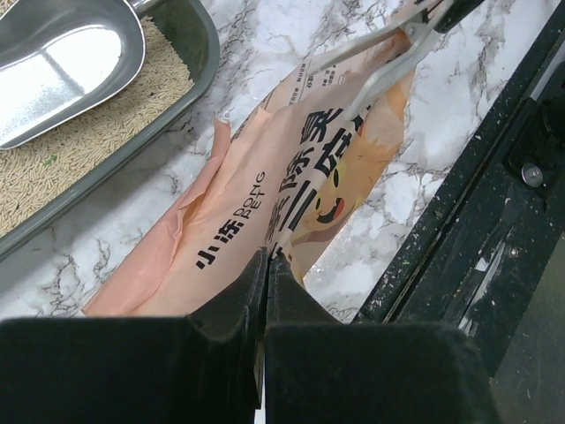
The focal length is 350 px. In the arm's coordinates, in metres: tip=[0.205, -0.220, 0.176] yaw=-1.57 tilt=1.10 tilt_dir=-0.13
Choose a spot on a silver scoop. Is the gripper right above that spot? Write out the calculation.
Silver scoop: at (71, 53)
Spot straight below the gripper: (233, 275)
Error right in the picture ~ -0.134 m
Error up in the picture ~ 0.166 m
Picture right, in the arm's axes = (cos(yaw), sin(yaw)) = (cos(-1.57), sin(-1.57)) = (0.001, -1.000)
Picture up, in the arm's axes = (-sin(yaw), cos(yaw)) = (1.000, 0.001)
Move = error right * picture right + error up * picture up = -0.134 * (0.001, -1.000) + 0.166 * (1.000, 0.001) = (0.166, 0.134) m
Target = tip + move = (0.205, -0.220) + (0.166, 0.134) = (0.371, -0.086) m
Length of the move = sqrt(0.166**2 + 0.134**2) = 0.213 m
Lined up (within 0.02 m)? 0.213 >= 0.02, so no
